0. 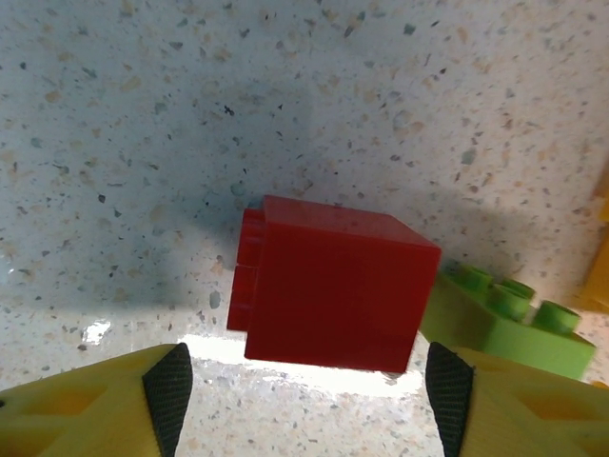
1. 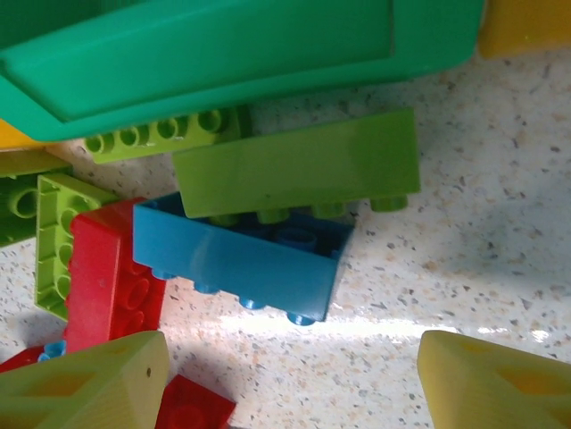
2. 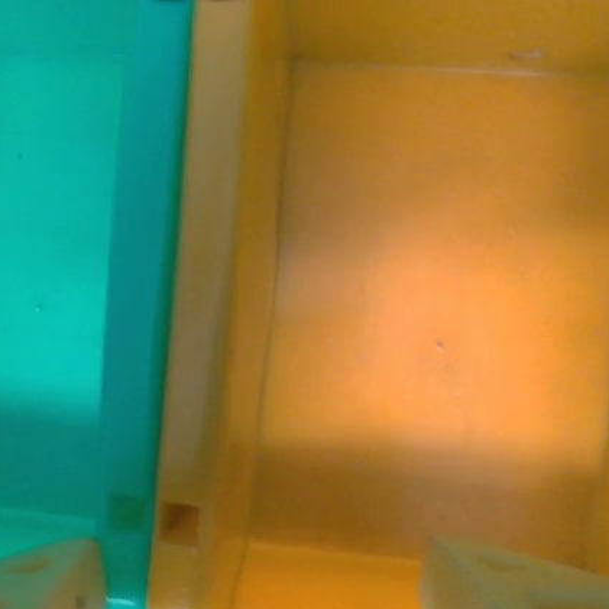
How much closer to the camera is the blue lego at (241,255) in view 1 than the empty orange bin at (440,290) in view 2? 0.067 meters.
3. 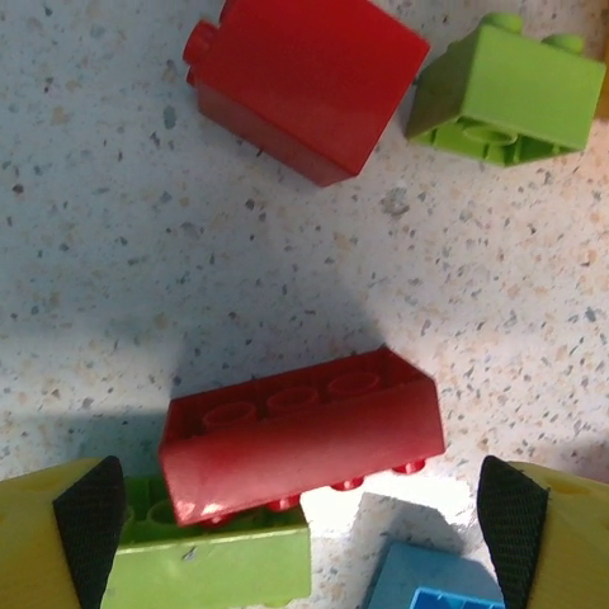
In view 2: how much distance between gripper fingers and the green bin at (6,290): Approximately 0.129 meters.
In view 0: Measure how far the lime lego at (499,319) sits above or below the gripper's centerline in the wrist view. Up by 0.014 meters.
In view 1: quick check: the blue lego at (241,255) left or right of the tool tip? Left.
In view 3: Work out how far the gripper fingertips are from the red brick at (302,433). Approximately 0.018 meters.
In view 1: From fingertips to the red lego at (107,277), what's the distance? Approximately 0.067 meters.
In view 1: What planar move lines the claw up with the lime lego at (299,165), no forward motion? Right by 0.002 meters / up by 0.046 meters.
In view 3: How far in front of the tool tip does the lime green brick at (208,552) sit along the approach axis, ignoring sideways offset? Approximately 0.005 meters.
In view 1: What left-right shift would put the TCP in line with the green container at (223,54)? Left by 0.015 meters.
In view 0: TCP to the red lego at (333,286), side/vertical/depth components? Right by 0.005 meters / up by 0.026 meters / back by 0.003 meters.
